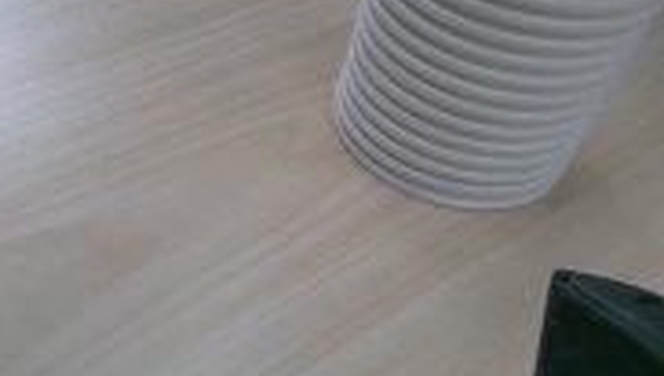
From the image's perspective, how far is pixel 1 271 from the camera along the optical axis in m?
0.188

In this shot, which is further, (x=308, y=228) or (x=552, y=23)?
(x=308, y=228)

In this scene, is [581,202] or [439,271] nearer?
[439,271]

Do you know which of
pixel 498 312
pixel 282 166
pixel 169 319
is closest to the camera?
pixel 169 319

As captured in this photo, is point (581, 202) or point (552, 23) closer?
point (552, 23)

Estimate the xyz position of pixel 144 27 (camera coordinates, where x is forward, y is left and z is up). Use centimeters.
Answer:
(27.7, 6.6, 5.6)

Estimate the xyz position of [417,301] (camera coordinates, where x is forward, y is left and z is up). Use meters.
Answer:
(0.213, -0.021, -0.030)

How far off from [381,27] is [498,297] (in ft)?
0.257

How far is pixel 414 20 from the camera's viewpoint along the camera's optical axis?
21.4 centimetres

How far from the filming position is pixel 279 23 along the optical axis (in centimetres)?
29.5

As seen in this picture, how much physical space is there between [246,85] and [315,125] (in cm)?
2.8

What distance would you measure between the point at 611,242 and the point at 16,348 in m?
0.168

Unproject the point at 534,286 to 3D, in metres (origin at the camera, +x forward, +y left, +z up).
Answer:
(0.227, -0.053, -0.027)

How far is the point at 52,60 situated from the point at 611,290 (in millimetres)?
205

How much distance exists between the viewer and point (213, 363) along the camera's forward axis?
184 millimetres

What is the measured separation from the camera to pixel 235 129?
247mm

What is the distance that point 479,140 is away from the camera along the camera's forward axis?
226 millimetres

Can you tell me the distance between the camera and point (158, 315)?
0.624ft

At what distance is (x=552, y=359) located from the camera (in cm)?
10.1

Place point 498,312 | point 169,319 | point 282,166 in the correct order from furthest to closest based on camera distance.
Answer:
point 282,166 > point 498,312 > point 169,319

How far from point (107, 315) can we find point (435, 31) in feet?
0.354

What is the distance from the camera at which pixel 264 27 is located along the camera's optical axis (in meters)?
0.292

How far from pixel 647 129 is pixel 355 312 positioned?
137 millimetres
